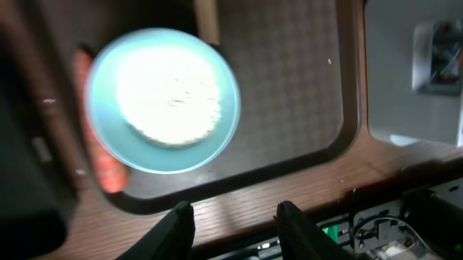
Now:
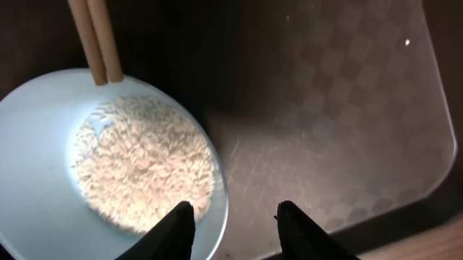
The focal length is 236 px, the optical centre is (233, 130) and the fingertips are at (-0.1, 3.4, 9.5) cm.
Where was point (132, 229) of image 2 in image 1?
[158, 140]
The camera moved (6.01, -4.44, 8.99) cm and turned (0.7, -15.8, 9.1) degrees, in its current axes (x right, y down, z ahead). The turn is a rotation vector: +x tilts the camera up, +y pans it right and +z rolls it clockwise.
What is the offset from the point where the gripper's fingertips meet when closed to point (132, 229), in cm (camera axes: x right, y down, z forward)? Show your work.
In image 1: (158, 140)
Lens distortion: small
Corrected for the turn = (158, 140) rotated by (-0.7, 15.8, -9.1) degrees = (228, 149)
Shift in x = 228 - 132 = 96 px
Pixels from centre = 228 - 233 = -5 px
Depth = (focal length * move right - pixels from centre * move ahead) / shift = (236 * 6.01 - (-5) * 8.99) / 96 = (1418.36 - (-44.95)) / 96 = 1463.31 / 96 = 15.2 cm
Right of the camera = (x - centre x) * depth / focal length = (132 - 233) * 15.2 / 236 = -6.5 cm
Down from the camera = (y - centre y) * depth / focal length = (229 - 130) * 15.2 / 236 = 6.4 cm
From the fingertips = (right, down, depth) - fingertips = (-6.5, 6.4, 15.2) - (-0.1, 3.4, 9.5) = (-6.4, 3.0, 5.7) cm
If I closed now, would that point be between the fingertips? no
